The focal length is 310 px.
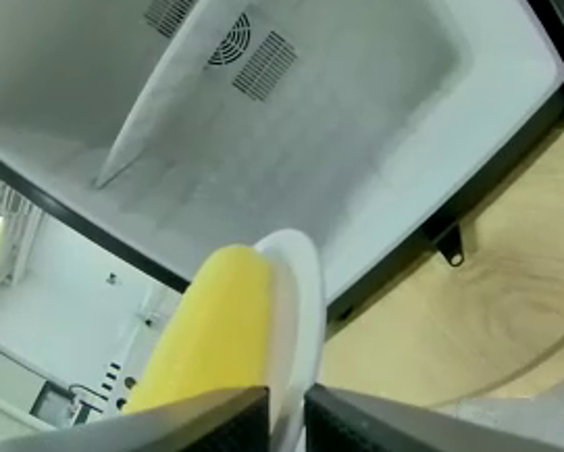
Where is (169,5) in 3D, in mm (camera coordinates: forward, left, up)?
(355, 147, 289)

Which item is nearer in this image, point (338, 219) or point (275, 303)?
point (275, 303)

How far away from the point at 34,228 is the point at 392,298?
527.4 cm

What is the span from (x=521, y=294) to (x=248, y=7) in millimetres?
423

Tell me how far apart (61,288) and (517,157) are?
18.868 feet

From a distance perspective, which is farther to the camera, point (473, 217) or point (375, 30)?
point (375, 30)

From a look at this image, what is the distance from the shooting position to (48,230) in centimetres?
402.8

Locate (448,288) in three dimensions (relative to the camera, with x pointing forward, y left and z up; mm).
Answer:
(261, -151, -56)

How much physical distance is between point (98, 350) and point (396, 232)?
573.4 centimetres

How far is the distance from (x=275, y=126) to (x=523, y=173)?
31.5 centimetres

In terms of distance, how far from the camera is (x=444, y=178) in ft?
0.887

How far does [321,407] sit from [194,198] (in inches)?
13.69

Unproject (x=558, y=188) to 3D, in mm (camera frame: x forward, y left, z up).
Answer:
(213, -232, 34)

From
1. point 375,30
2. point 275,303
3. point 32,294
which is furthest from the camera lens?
point 32,294

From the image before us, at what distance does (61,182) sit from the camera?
0.877ft

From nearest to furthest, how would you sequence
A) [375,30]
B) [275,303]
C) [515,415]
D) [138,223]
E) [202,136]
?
[275,303] < [138,223] < [375,30] < [202,136] < [515,415]

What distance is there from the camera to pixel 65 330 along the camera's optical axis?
14.529ft

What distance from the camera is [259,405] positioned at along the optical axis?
99 mm

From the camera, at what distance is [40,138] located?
281 millimetres

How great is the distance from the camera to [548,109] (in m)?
0.218

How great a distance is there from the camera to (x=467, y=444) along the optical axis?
60mm

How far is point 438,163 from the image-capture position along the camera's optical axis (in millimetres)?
288

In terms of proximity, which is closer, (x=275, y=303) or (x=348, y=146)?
(x=275, y=303)
